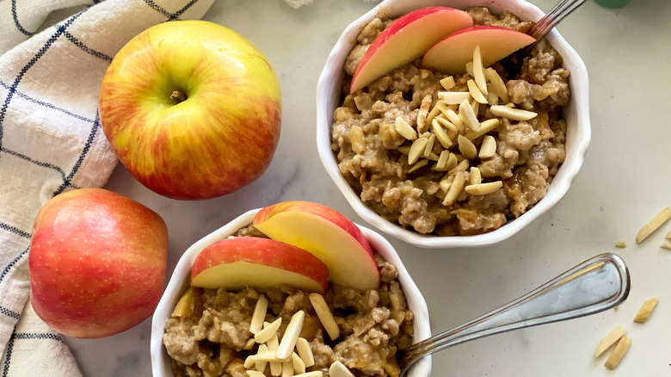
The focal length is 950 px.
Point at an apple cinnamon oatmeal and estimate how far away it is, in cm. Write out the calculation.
Pixel: (453, 137)
Opposite edges: (338, 161), (562, 114)
Apparent size = sqrt((562 - 338)**2 + (161 - 114)**2) = 229 px
True size ~ 10.3 cm
Distance = focal length * true size / apparent size = 950 * 10.3 / 229 = 42.7 cm
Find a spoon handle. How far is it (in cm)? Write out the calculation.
Pixel: (542, 305)
Opposite edges: (401, 360), (628, 272)
Apparent size = sqrt((628 - 401)**2 + (360 - 272)**2) = 243 px
True size ~ 9.5 cm
Distance = focal length * true size / apparent size = 950 * 9.5 / 243 = 37.1 cm
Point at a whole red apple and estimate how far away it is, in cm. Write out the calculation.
Pixel: (191, 108)
Opposite edges: (115, 57), (268, 163)
Apparent size = sqrt((268 - 115)**2 + (163 - 57)**2) = 186 px
True size ~ 8.7 cm
Distance = focal length * true size / apparent size = 950 * 8.7 / 186 = 44.4 cm
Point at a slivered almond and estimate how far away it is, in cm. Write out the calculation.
Pixel: (291, 336)
Opposite edges: (281, 358), (301, 310)
Apparent size = sqrt((301 - 281)**2 + (358 - 310)**2) = 52 px
True size ~ 2.2 cm
Distance = focal length * true size / apparent size = 950 * 2.2 / 52 = 40.2 cm
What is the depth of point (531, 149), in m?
0.428
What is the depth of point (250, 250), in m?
0.407
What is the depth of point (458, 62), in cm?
43.6
